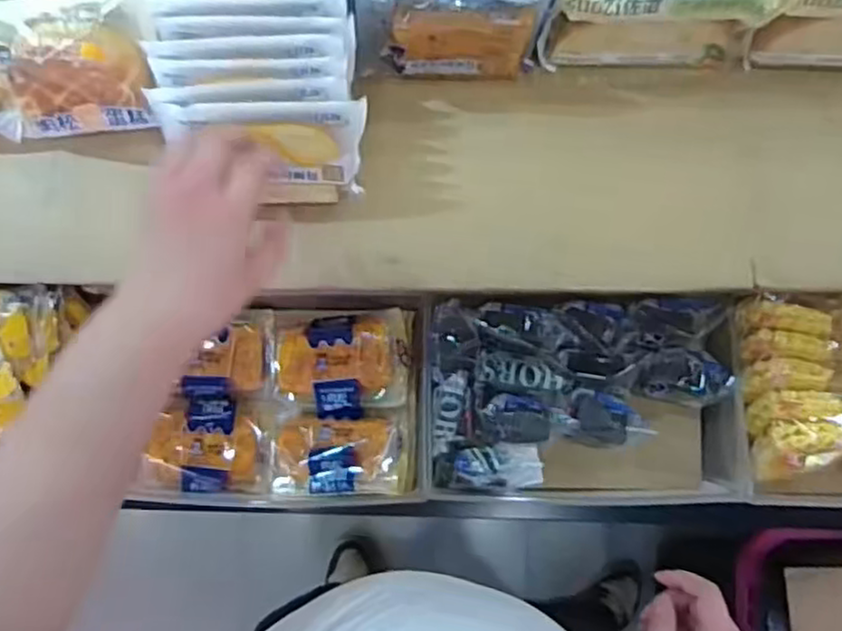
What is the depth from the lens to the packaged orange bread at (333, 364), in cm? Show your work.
Edge pixels: (270, 364), (411, 364)
Real span parallel to the image plane ~ 14.2 cm
Span in pixels = 411 - 270 = 141 px
Focal length ~ 700 px
Distance from the camera = focal length * real span / span in pixels = 700 * 14.2 / 141 = 70.5 cm
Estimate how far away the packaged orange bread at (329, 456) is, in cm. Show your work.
Edge pixels: (271, 456), (402, 456)
Real span parallel to the image plane ~ 13.1 cm
Span in pixels = 402 - 271 = 131 px
Distance from the camera = focal length * real span / span in pixels = 700 * 13.1 / 131 = 70.0 cm
